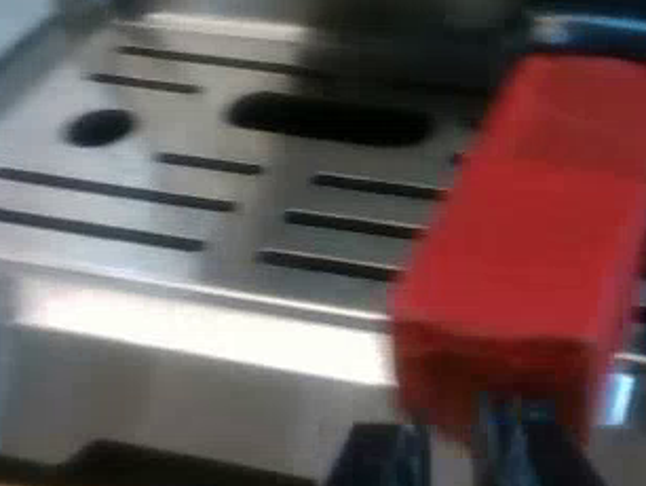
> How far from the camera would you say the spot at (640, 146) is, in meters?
Maybe 0.136 m.
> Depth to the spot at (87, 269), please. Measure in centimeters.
29.0 cm, roughly.
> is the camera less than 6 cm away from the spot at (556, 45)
Nope.
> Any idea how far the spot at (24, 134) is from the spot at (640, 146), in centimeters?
It's about 23.2 cm.
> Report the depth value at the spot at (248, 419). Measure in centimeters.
It's 27.2 cm away.
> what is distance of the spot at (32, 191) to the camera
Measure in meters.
About 0.317 m from the camera.
